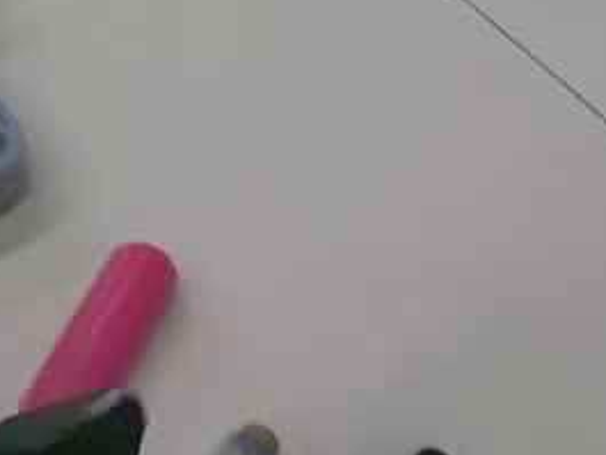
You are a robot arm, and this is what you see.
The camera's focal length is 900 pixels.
### Need depth of the surface at (458, 8) from the camera. Roughly is fine.
0.38 m

### Relative to the surface at (415, 328), how far back does the surface at (451, 35) sit? Roughly is fine.
0.09 m

### Tell me the distance from the camera to the surface at (113, 284). Roughly is fine.
0.26 m

### Is the separation between the surface at (513, 106) and the camera under 0.2 m? True or false?
False

